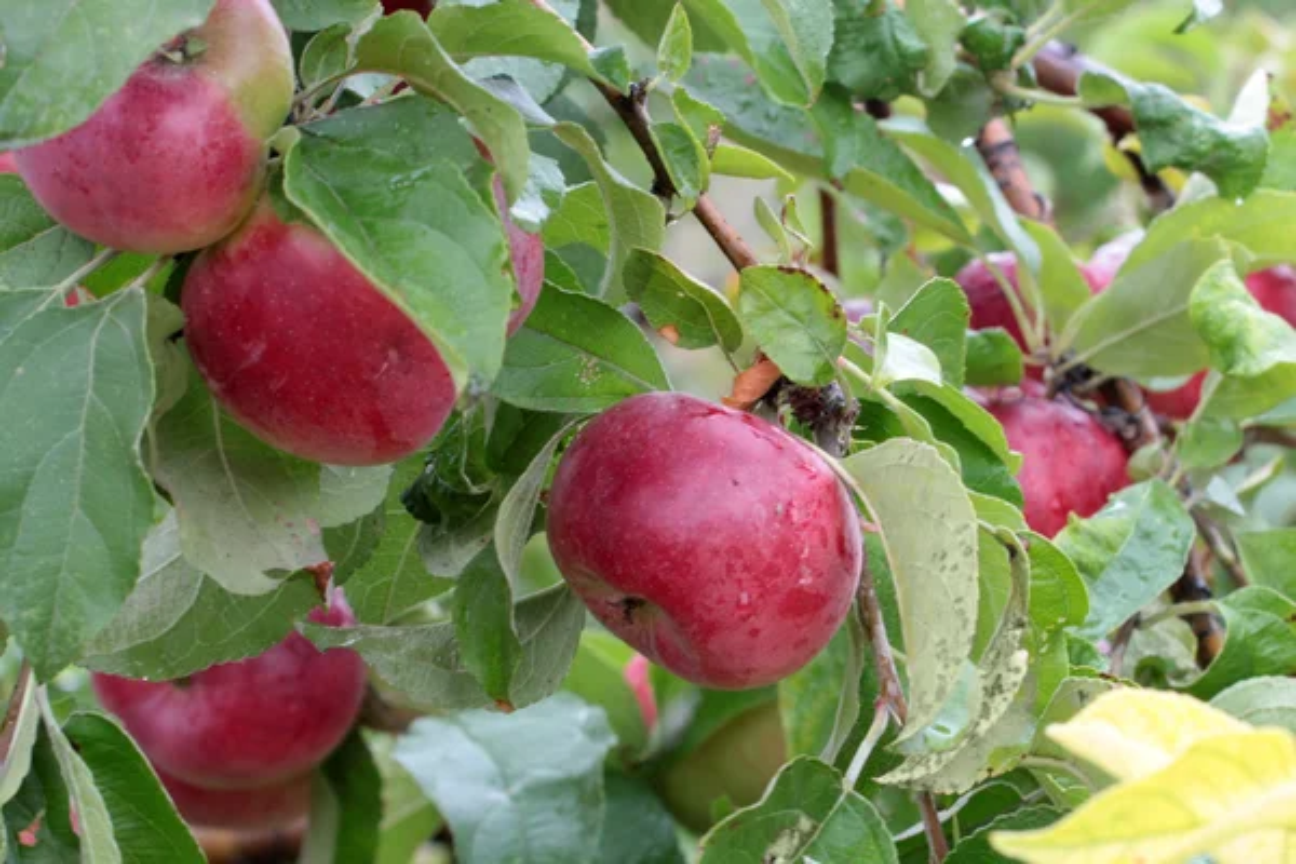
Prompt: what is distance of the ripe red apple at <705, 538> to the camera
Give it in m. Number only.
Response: 0.632

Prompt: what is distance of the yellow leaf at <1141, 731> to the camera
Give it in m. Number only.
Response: 0.499

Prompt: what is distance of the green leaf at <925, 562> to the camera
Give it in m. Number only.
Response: 0.633

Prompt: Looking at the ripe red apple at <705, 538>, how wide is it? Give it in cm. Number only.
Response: 7.7

